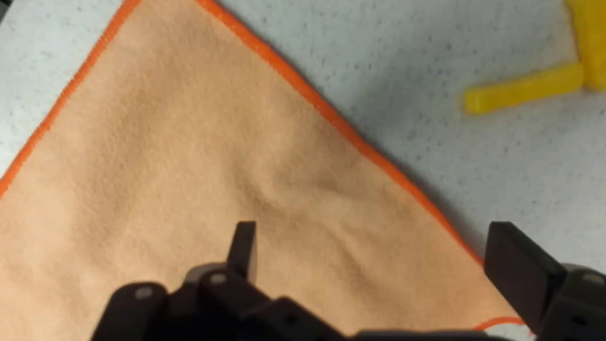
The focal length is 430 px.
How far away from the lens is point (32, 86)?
7.85 inches

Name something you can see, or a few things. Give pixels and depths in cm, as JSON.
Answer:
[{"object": "towel", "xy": [144, 165], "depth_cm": 21.6}]

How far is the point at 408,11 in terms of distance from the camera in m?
0.199

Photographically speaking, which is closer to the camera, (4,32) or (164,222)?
(4,32)

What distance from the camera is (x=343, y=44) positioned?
0.665 ft

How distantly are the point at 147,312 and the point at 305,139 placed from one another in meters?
0.135

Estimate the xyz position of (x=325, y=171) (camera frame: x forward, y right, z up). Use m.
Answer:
(0.224, 0.012, -0.001)

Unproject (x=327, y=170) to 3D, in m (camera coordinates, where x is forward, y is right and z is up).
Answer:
(0.224, 0.012, 0.000)

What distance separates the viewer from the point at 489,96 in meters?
0.212

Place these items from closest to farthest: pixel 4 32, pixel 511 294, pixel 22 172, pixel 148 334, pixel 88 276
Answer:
pixel 148 334, pixel 511 294, pixel 4 32, pixel 22 172, pixel 88 276

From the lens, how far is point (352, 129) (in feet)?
0.716

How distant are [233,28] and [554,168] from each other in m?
0.182

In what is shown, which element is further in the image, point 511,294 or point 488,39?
point 488,39

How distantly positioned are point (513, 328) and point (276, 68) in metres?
0.215

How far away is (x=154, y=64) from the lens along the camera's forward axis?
198mm

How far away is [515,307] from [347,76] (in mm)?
122

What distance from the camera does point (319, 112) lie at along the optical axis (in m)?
0.213

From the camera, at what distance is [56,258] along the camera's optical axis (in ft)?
0.762
